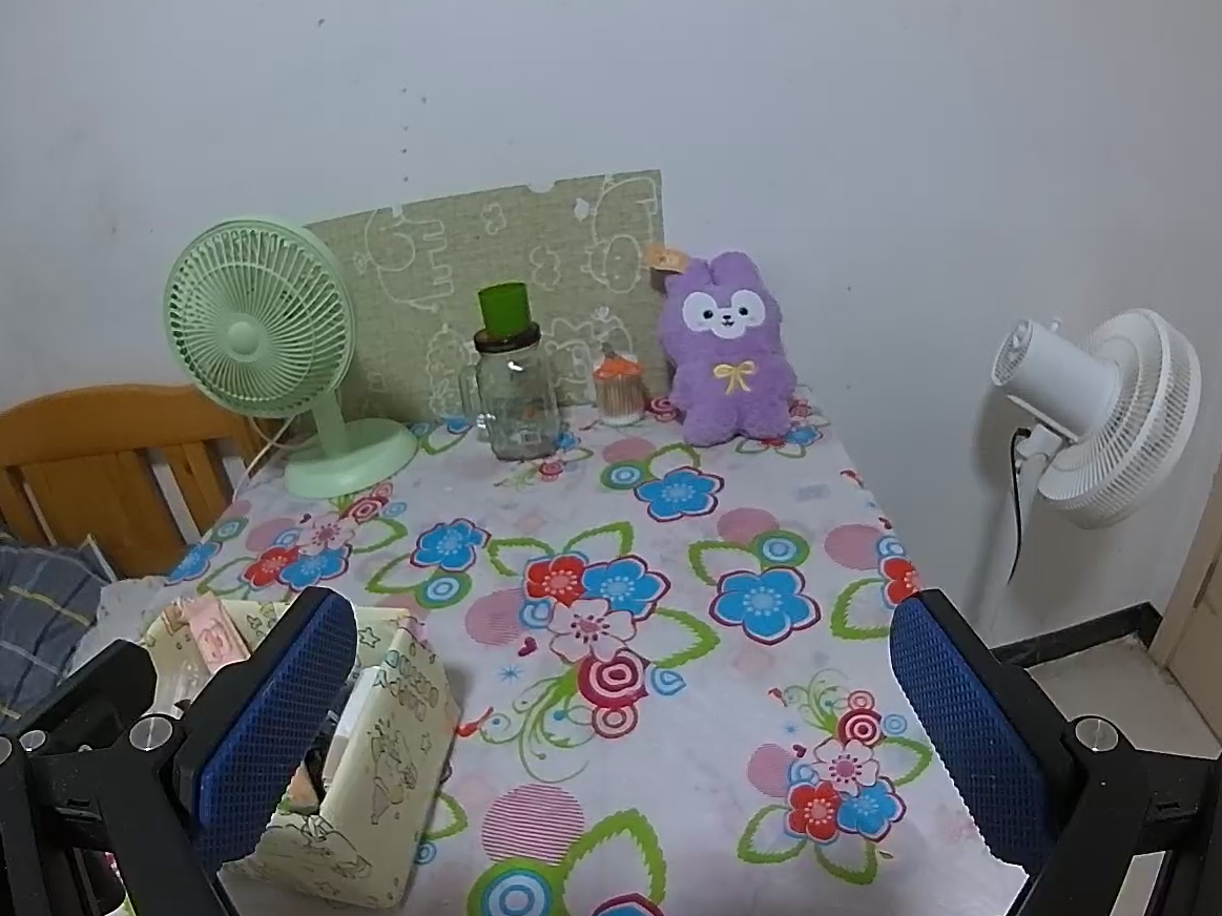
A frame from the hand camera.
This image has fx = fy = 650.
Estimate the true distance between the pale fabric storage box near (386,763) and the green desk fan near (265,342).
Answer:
0.442 meters
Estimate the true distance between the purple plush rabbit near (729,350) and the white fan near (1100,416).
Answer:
0.475 meters
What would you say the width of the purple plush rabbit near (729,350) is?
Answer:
0.129 meters
